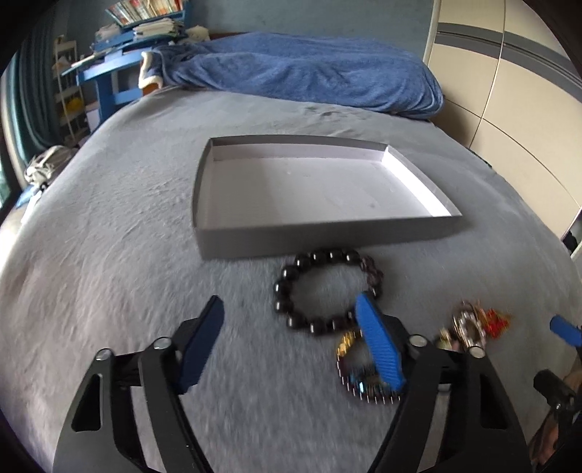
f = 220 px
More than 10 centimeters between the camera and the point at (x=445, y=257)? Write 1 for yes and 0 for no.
1
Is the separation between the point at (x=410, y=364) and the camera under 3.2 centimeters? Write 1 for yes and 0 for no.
0
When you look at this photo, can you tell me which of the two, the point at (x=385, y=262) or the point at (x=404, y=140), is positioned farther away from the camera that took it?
The point at (x=404, y=140).
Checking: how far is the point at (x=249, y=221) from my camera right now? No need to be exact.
About 21 centimeters.
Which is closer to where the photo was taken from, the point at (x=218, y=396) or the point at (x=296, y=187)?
The point at (x=218, y=396).
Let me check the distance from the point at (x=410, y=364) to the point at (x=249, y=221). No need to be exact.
About 18 centimeters.
